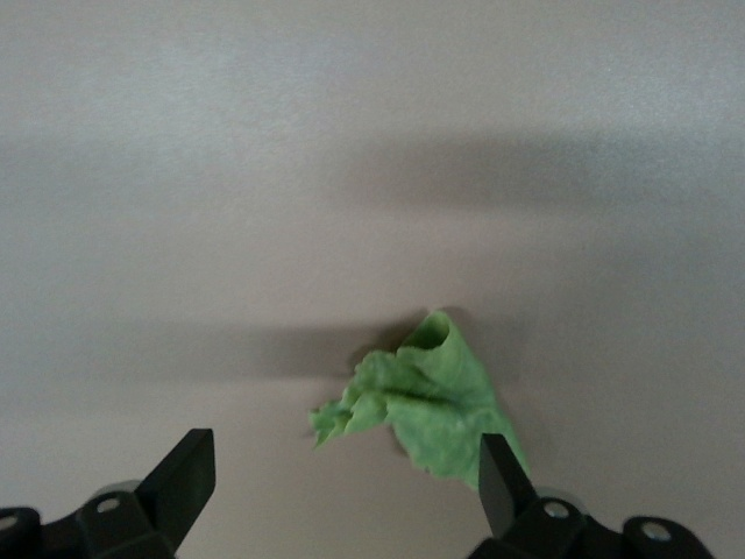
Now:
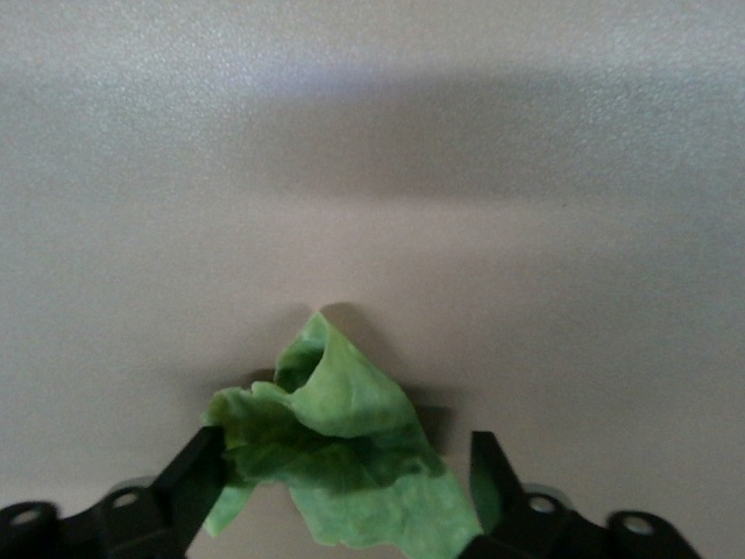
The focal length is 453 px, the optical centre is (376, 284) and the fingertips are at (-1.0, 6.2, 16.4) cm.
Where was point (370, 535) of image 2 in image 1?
[448, 467]
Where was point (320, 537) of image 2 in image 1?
[417, 461]
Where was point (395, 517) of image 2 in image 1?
[467, 454]
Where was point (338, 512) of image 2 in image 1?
[433, 444]
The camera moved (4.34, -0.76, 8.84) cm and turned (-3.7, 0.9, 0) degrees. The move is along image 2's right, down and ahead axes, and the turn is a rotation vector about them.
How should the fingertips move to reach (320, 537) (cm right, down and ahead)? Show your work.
Same point in image 1: (417, 461)
Lens distortion: small
Without the rotation = (417, 461) rotated by (3.7, -0.9, 0) degrees = (409, 428)
Parallax in y = 428 - 537 = -109 px
Pixels from centre = 428 - 284 = 144 px
Depth = (focal length · move down - pixels from centre · move ahead) / parallax = (453 · (-0.76) - 144 · 8.84) / (-109) = (-344.28 - 1272.96) / (-109) = -1617.24 / (-109) = 14.8 cm
Right of the camera = (x - centre x) · depth / focal length = (320 - 376) · 14.8 / 453 = -1.8 cm
Down from the camera = (y - centre y) · depth / focal length = (537 - 284) · 14.8 / 453 = 8.3 cm
From the fingertips = (right, down, depth) - fingertips = (-1.8, 8.3, 14.8) - (-1.0, 6.2, 16.4) = (-0.8, 2.1, -1.6) cm
Between the fingers? no
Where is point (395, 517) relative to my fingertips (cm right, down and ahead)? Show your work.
Same point in image 1: (467, 454)
Lens distortion: small
Without the rotation = (467, 454) rotated by (3.7, -0.9, 0) degrees = (458, 421)
Parallax in y = 421 - 517 = -96 px
Pixels from centre = 421 - 284 = 137 px
Depth = (focal length · move down - pixels from centre · move ahead) / parallax = (453 · (-0.76) - 137 · 8.84) / (-96) = (-344.28 - 1211.08) / (-96) = -1555.36 / (-96) = 16.2 cm
Right of the camera = (x - centre x) · depth / focal length = (395 - 376) · 16.2 / 453 = 0.7 cm
Down from the camera = (y - centre y) · depth / focal length = (517 - 284) · 16.2 / 453 = 8.3 cm
From the fingertips = (right, down, depth) - fingertips = (0.7, 8.3, 16.2) - (-1.0, 6.2, 16.4) = (1.7, 2.1, -0.2) cm
Between the fingers? no
